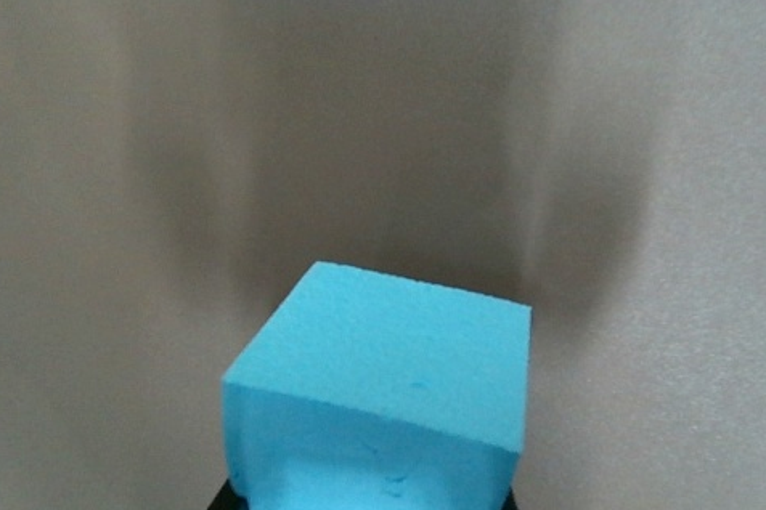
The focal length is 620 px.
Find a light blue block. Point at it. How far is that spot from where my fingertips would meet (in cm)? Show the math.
Where the fingertips would meet: at (372, 508), depth ~ 16.4 cm
Light blue block: at (371, 398), depth ~ 11.7 cm
Forward = object depth - fingertip depth = 11.7 - 16.4 = -4.7 cm
Right of the fingertips ~ 0.3 cm
Down from the fingertips ~ -3.9 cm
Straight-line distance = sqrt(forward**2 + right**2 + down**2) = sqrt((-4.7)**2 + 0.3**2 + (-3.9)**2) = 6.1 cm
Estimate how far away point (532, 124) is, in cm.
16.0
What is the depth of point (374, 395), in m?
0.118
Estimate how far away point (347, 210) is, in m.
0.178
